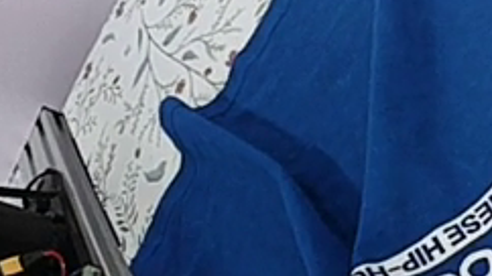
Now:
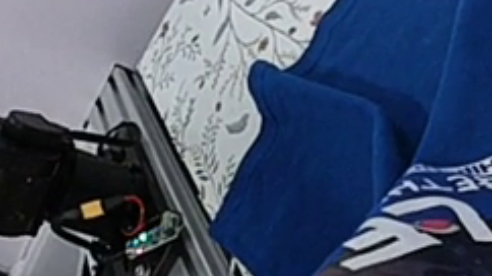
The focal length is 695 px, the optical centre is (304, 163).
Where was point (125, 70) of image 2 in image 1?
[51, 112]
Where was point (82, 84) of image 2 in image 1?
[11, 127]
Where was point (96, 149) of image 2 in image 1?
[20, 201]
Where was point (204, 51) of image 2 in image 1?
[124, 94]
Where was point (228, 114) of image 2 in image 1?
[147, 161]
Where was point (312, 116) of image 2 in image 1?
[226, 164]
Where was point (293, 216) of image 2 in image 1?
[210, 271]
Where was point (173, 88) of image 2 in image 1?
[96, 133]
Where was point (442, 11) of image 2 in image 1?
[356, 47]
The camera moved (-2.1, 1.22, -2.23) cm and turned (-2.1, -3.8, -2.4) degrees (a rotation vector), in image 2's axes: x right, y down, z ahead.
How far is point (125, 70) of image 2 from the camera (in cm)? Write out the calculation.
Match in image 1: (51, 112)
Lens distortion: too large to triangulate
Estimated depth ≈ 71.5 cm
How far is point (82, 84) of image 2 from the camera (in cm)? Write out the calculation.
Match in image 1: (11, 127)
Lens distortion: too large to triangulate
Estimated depth ≈ 71.9 cm
